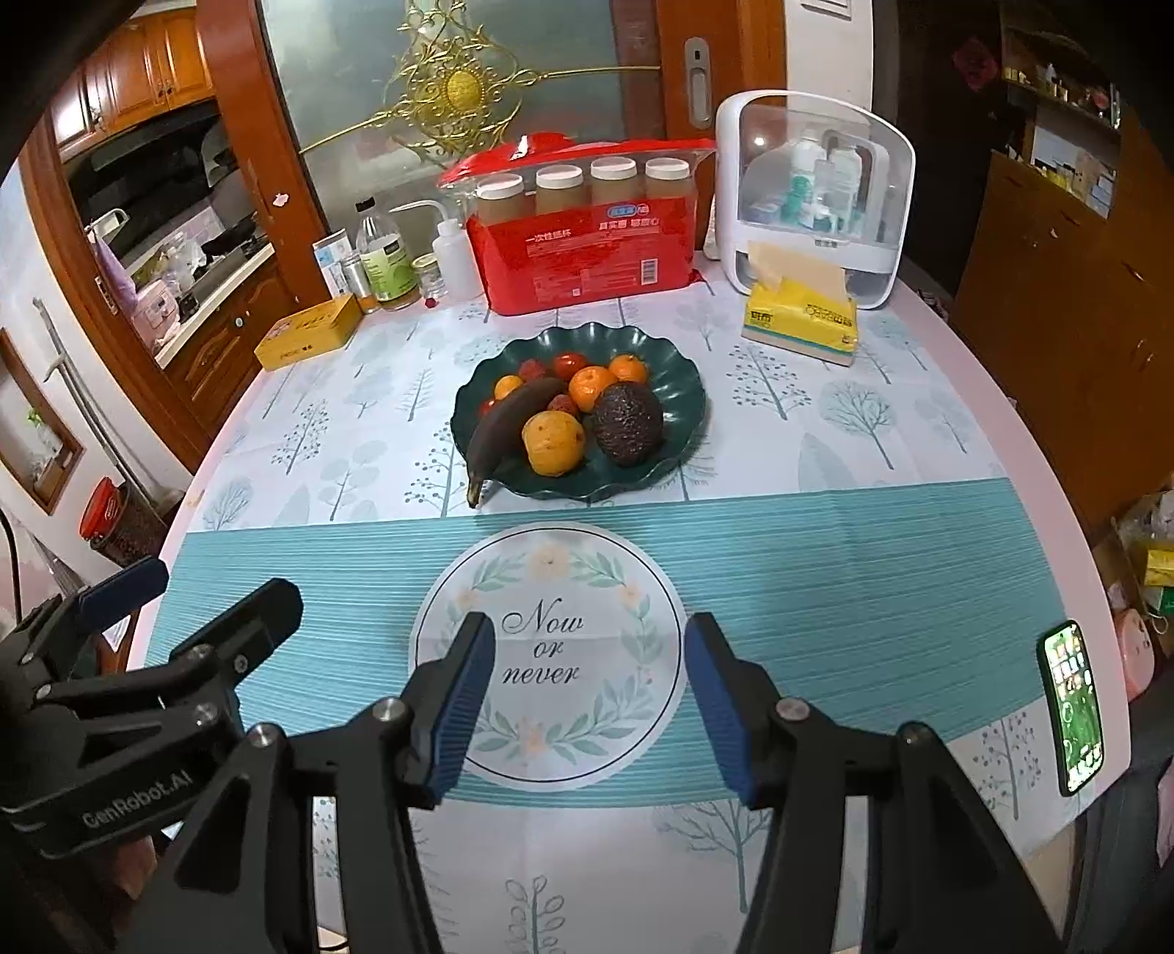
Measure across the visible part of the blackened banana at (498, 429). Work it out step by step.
Real span ≈ 3.9 cm
Edge pixels: (483, 418), (520, 446)
Span in the image = √((520 − 483)² + (446 − 418)²) = 46 px
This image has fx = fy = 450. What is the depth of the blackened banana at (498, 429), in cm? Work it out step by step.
Distance = focal length × real span / span in the image = 450 × 3.9 / 46 = 38.2 cm
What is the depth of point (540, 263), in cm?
49.4
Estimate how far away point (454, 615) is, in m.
0.324
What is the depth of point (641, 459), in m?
0.364
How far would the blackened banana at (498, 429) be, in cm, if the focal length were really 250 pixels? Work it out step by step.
Distance = focal length × real span / span in the image = 250 × 3.9 / 46 = 21.2 cm
